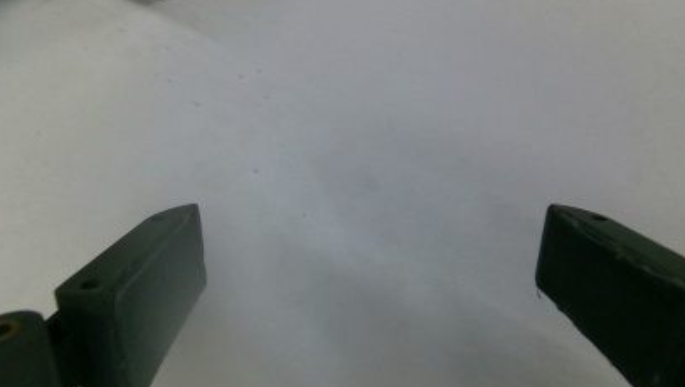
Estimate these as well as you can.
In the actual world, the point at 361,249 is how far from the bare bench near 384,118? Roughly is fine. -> Somewhere around 3 inches.
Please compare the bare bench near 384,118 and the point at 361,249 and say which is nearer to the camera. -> Should be the point at 361,249.
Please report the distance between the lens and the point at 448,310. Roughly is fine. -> 5 inches.
